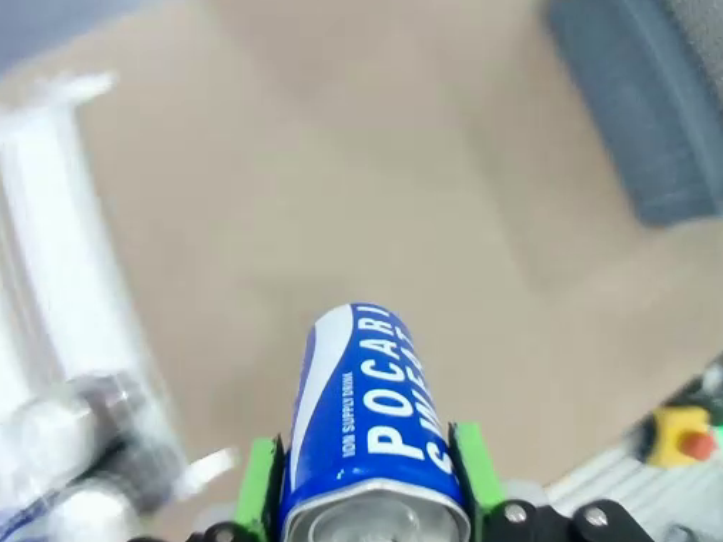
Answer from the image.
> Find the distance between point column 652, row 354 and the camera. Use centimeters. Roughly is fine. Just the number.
47
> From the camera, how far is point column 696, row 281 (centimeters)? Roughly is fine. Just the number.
49
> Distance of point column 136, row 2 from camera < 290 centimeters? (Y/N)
Y
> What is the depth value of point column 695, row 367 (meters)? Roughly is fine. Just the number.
0.48
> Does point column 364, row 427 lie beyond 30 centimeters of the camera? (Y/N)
N
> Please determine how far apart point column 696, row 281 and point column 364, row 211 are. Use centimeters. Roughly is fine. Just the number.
38
